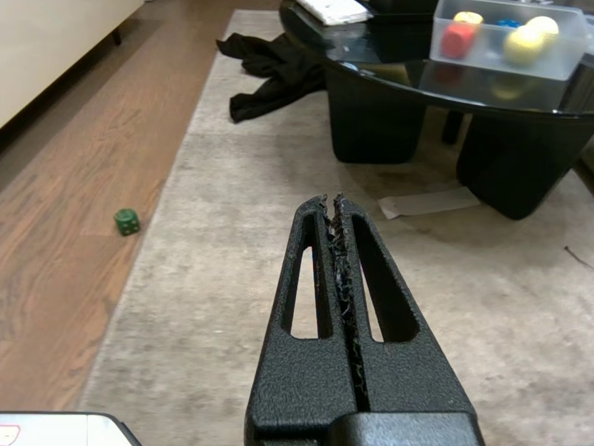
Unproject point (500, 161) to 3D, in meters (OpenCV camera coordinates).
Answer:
(0.481, -0.146, 1.039)

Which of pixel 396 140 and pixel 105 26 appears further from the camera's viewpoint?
pixel 105 26

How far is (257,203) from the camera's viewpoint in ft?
3.67

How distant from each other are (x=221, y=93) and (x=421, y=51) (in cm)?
91.3

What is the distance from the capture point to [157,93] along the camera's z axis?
155.6cm

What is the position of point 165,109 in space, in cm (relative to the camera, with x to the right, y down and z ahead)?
(-45.7, -39.0, 147.4)

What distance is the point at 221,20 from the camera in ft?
7.02

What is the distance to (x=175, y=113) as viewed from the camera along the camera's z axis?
145.1 cm

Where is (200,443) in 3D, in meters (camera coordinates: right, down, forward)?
(-0.158, 0.352, 0.685)

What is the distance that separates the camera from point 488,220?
1094 mm

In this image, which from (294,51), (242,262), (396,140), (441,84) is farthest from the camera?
(294,51)

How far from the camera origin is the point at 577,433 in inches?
28.31

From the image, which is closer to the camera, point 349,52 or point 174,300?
point 349,52

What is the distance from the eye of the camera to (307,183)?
1.19 m

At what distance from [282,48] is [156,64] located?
0.52m

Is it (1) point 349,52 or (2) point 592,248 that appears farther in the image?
(2) point 592,248

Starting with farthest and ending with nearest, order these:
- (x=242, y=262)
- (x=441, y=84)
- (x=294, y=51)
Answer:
1. (x=294, y=51)
2. (x=242, y=262)
3. (x=441, y=84)

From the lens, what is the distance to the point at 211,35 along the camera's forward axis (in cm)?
199.7

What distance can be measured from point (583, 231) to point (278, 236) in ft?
2.48

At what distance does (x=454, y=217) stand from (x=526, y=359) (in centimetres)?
39.3

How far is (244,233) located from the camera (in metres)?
1.04

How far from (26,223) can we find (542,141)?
1.20 meters

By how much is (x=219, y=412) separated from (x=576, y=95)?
789mm
